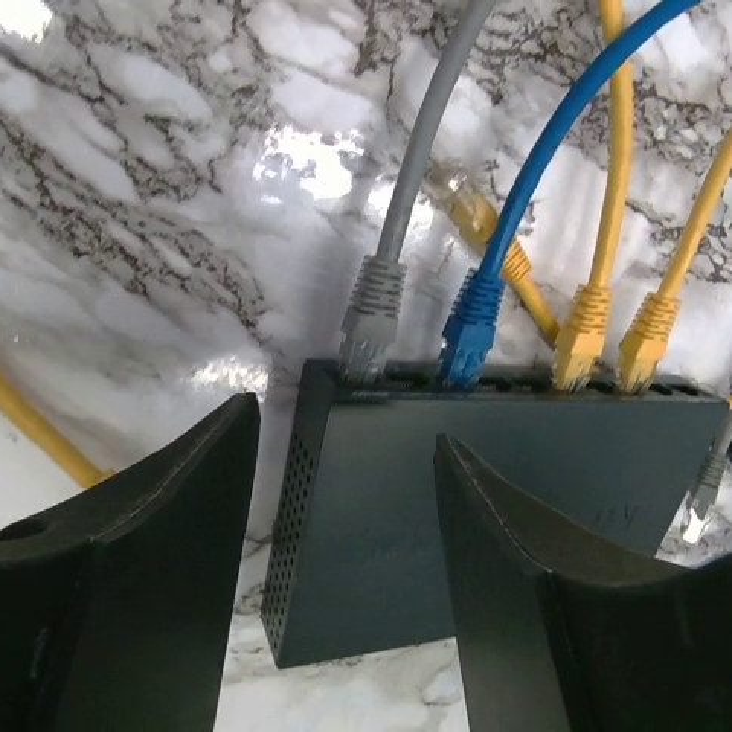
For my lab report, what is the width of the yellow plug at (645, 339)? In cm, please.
1.4 cm.

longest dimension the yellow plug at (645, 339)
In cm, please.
3.4 cm.

